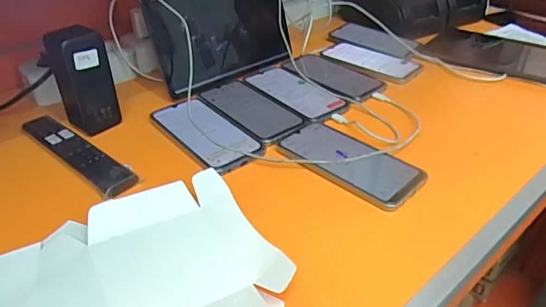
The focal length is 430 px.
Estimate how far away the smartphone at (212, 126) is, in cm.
57.1
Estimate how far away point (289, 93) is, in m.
0.663
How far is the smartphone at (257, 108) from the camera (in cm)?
62.2
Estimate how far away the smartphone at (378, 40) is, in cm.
82.8
